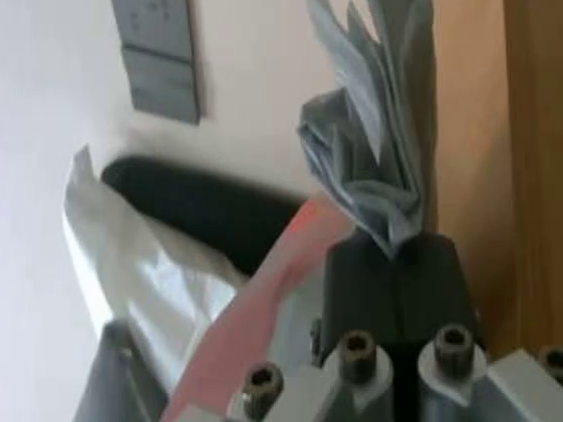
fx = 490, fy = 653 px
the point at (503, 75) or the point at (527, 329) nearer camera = point at (527, 329)
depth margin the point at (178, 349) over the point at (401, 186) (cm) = 54.6
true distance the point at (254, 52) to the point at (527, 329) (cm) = 44.7
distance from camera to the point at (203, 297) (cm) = 67.8
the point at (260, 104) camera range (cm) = 60.4
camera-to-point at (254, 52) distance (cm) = 54.9
